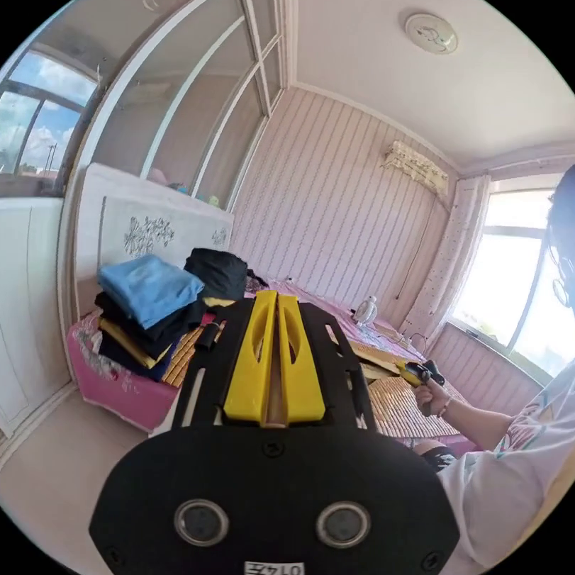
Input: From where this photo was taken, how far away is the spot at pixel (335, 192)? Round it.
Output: Approx. 88 inches
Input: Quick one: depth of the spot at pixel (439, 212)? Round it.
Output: Approx. 88 inches
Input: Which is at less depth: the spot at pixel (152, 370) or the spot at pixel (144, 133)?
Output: The spot at pixel (152, 370)
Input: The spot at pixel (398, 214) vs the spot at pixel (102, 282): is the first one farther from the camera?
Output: Yes
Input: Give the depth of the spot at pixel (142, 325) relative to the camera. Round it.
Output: Approx. 15 inches
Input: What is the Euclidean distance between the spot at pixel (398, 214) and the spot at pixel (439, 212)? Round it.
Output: Approx. 27 inches
